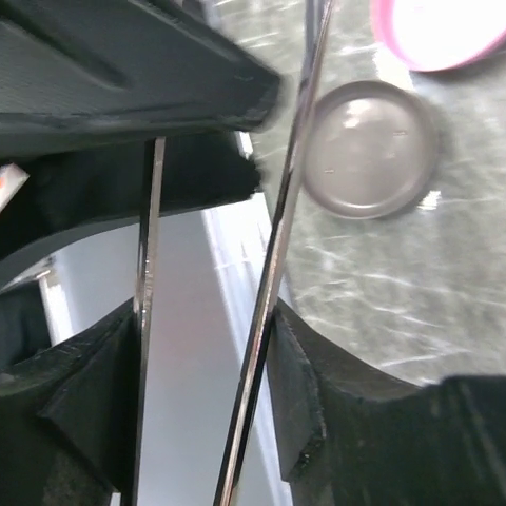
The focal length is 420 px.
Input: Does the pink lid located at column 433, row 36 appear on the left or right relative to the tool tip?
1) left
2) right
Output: 2) right
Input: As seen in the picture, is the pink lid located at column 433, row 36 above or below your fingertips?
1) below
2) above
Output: 2) above
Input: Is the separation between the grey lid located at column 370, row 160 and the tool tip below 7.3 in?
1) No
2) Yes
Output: 1) No
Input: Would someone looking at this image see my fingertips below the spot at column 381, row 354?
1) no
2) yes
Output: 1) no
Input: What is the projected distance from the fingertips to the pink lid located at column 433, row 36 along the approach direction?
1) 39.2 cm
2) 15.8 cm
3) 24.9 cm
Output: 3) 24.9 cm
